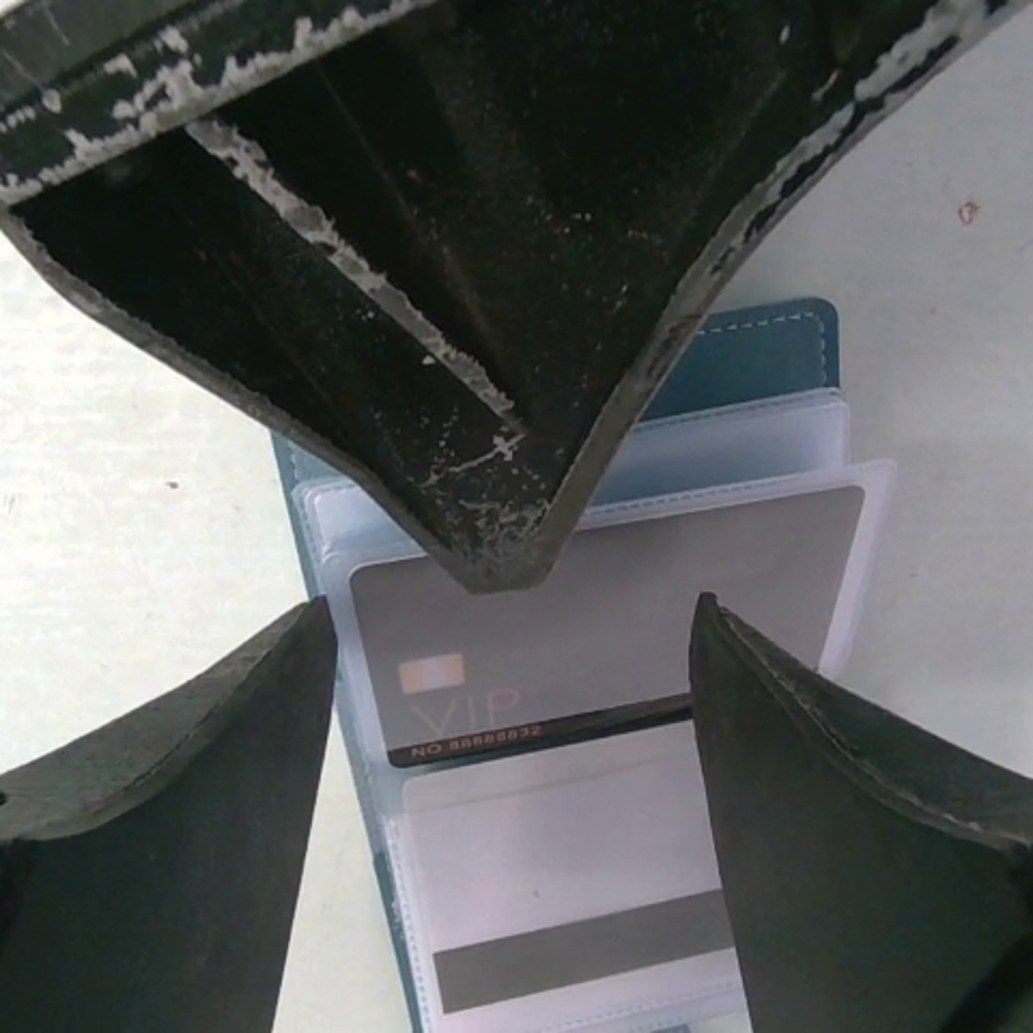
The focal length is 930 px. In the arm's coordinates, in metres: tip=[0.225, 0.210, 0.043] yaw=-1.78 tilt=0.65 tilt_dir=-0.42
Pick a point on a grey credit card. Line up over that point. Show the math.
Grey credit card: pixel (614, 625)
Where the gripper would land: (494, 584)
Error right in the picture ≈ 0.022 m
Error up in the picture ≈ -0.009 m
Picture right, in the arm's axes = (cos(yaw), sin(yaw)) = (cos(-1.78), sin(-1.78)) = (-0.208, -0.978)
Picture up, in the arm's axes = (-sin(yaw), cos(yaw)) = (0.978, -0.208)
Move = error right × picture right + error up × picture up = 0.022 × (-0.208, -0.978) + (-0.009) × (0.978, -0.208) = (-0.013, -0.020) m
Goal = tip + move = (0.225, 0.210) + (-0.013, -0.020) = (0.212, 0.190) m
Length of the move = √((-0.013)² + (-0.020)²) = 0.024 m
Already lined up (within 0.02 m)? 0.024 ≥ 0.02, so no
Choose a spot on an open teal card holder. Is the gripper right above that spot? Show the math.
Open teal card holder: pixel (773, 347)
Where the gripper would land: (494, 584)
Error right in the picture ≈ 0.054 m
Error up in the picture ≈ 0.041 m
Picture right, in the arm's axes = (cos(yaw), sin(yaw)) = (cos(-1.78), sin(-1.78)) = (-0.208, -0.978)
Picture up, in the arm's axes = (-sin(yaw), cos(yaw)) = (0.978, -0.208)
Move = error right × picture right + error up × picture up = 0.054 × (-0.208, -0.978) + 0.041 × (0.978, -0.208) = (0.029, -0.061) m
Goal = tip + move = (0.225, 0.210) + (0.029, -0.061) = (0.254, 0.149) m
Length of the move = √(0.029² + (-0.061)²) = 0.068 m
Lined up (within 0.02 m)? 0.068 ≥ 0.02, so no
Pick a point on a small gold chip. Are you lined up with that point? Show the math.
Small gold chip: pixel (429, 672)
Where the gripper would land: (494, 584)
Error right in the picture ≈ -0.012 m
Error up in the picture ≈ -0.017 m
Picture right, in the arm's axes = (cos(yaw), sin(yaw)) = (cos(-1.78), sin(-1.78)) = (-0.208, -0.978)
Picture up, in the arm's axes = (-sin(yaw), cos(yaw)) = (0.978, -0.208)
Move = error right × picture right + error up × picture up = -0.012 × (-0.208, -0.978) + (-0.017) × (0.978, -0.208) = (-0.014, 0.015) m
Goal = tip + move = (0.225, 0.210) + (-0.014, 0.015) = (0.211, 0.225) m
Length of the move = √((-0.014)² + 0.015²) = 0.021 m
Lined up (within 0.02 m)? 0.021 ≥ 0.02, so no
